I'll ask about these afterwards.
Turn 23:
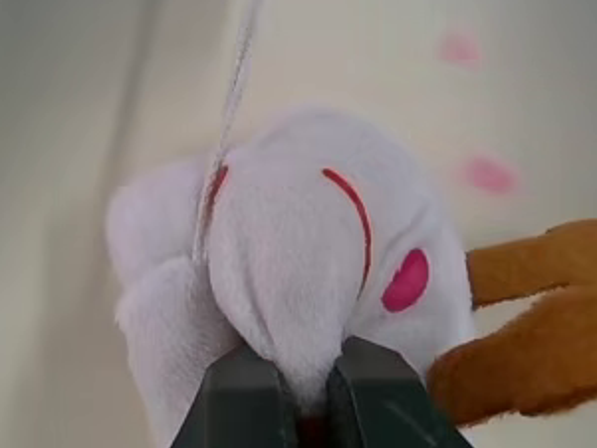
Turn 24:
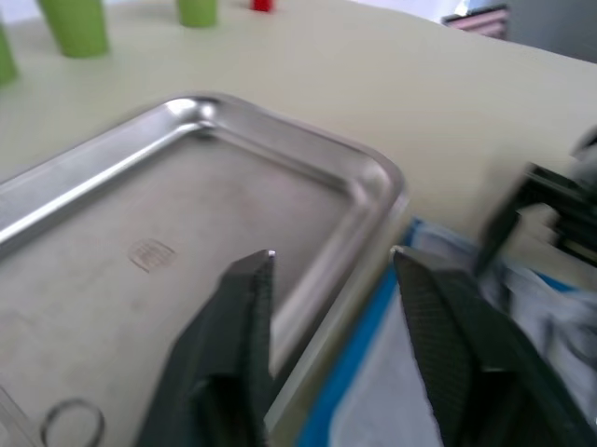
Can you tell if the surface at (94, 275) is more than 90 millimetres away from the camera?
yes

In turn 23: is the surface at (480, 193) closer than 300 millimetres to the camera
yes

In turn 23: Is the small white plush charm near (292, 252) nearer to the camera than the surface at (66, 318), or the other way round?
the small white plush charm near (292, 252)

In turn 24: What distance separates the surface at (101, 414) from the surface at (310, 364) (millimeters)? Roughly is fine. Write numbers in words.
ninety-four millimetres

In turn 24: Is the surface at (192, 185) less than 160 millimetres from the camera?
no

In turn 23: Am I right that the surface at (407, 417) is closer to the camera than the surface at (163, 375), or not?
yes

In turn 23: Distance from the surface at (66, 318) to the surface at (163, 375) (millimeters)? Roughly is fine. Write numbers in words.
fifty-seven millimetres

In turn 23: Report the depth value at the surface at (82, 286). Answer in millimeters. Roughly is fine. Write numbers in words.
one hundred forty-eight millimetres

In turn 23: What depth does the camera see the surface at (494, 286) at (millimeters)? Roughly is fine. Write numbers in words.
one hundred twenty-one millimetres

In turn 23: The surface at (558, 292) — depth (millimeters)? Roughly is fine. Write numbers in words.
one hundred five millimetres

